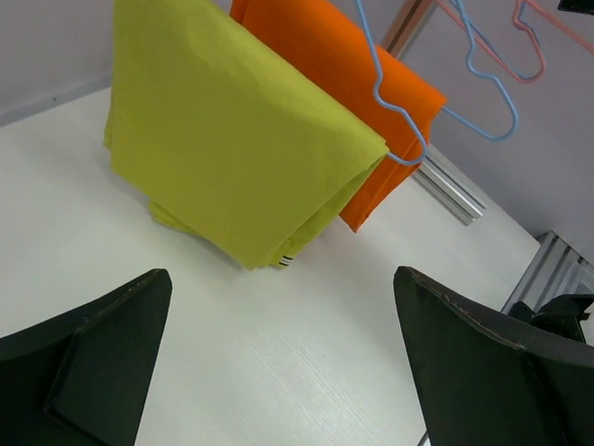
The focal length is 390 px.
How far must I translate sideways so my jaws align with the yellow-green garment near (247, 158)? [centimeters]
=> 3.5 cm left or so.
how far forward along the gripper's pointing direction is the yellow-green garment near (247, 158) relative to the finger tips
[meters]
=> The yellow-green garment near (247, 158) is 0.231 m ahead.
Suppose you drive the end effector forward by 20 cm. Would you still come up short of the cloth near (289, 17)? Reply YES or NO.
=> YES
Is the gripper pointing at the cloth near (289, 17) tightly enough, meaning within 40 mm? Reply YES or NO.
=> NO
